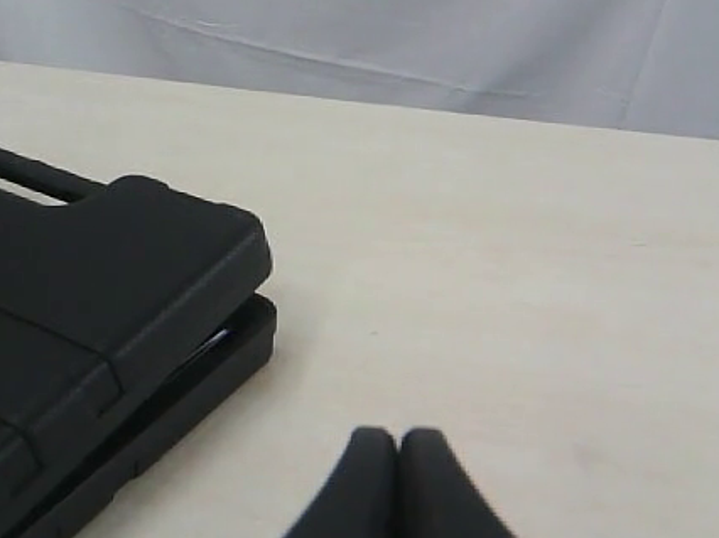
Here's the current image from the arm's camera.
1. distance from camera to pixel (429, 51) (inches)? Leave out the unit.
32.1
2. distance from camera to pixel (194, 54) (inches)? Leave out the unit.
33.3
3. distance from camera to pixel (613, 488) (inches)? Leave out the unit.
13.9
4. distance from camera to pixel (573, 96) (inches)? Leave out the unit.
31.5
5. distance from camera to pixel (336, 284) (inches)? Leave out the unit.
18.3
6. distance from camera to pixel (54, 393) (inches)? Leave out the unit.
11.1
7. Need depth of pixel (270, 525) from the camera. In inches, please. Leave out the unit.
12.9
8. How far would I have to move to get from pixel (270, 525) to pixel (194, 54) in a straight line (inches)? Leave out the unit.
24.4
